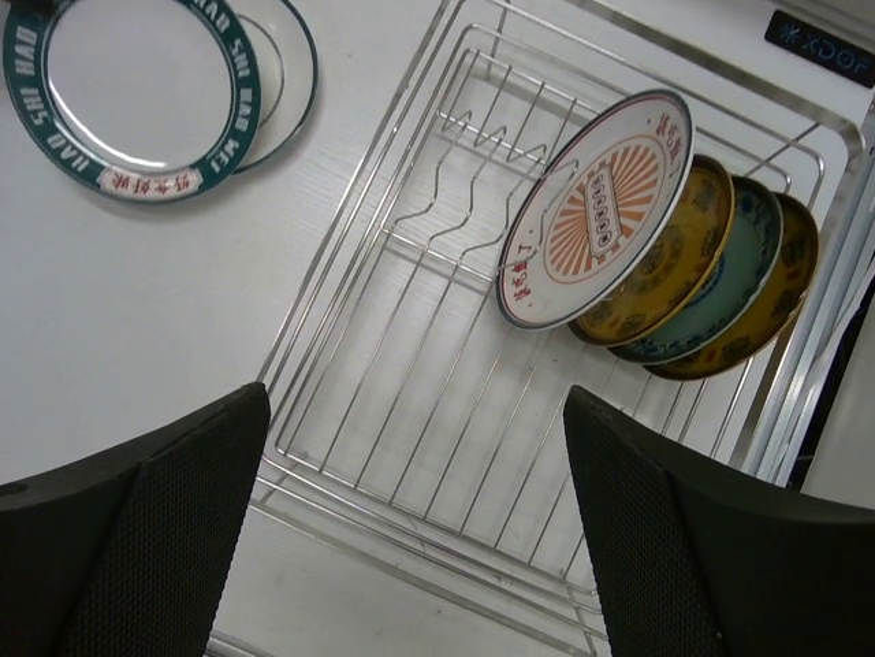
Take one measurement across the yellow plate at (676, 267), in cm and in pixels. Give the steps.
Real size ~ 13.0 cm
Edge pixels: (606, 346), (730, 177)
Size in pixels = sqrt((730 - 606)**2 + (346 - 177)**2) = 210 px
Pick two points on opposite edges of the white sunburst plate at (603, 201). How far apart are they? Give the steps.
Real size ~ 17.3 cm
Edge pixels: (513, 324), (679, 96)
Size in pixels = sqrt((679 - 513)**2 + (324 - 96)**2) = 282 px
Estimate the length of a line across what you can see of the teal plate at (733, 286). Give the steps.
Real size ~ 12.9 cm
Edge pixels: (656, 364), (774, 196)
Size in pixels = sqrt((774 - 656)**2 + (364 - 196)**2) = 205 px
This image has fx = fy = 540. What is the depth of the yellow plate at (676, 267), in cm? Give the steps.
Distance = focal length * real size / size in pixels = 540 * 13.0 / 210 = 33.4 cm
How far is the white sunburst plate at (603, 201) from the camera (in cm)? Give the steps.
Distance = focal length * real size / size in pixels = 540 * 17.3 / 282 = 33.1 cm
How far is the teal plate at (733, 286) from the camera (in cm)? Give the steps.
Distance = focal length * real size / size in pixels = 540 * 12.9 / 205 = 34.0 cm
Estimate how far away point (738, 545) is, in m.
0.063
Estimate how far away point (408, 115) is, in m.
0.462
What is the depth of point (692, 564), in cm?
7.4
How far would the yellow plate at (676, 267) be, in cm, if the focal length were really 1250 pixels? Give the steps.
Distance = focal length * real size / size in pixels = 1250 * 13.0 / 210 = 77.4 cm
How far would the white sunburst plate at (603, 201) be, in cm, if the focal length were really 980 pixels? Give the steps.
Distance = focal length * real size / size in pixels = 980 * 17.3 / 282 = 60.1 cm
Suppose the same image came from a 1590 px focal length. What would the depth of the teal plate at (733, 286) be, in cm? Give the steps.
Distance = focal length * real size / size in pixels = 1590 * 12.9 / 205 = 100.1 cm
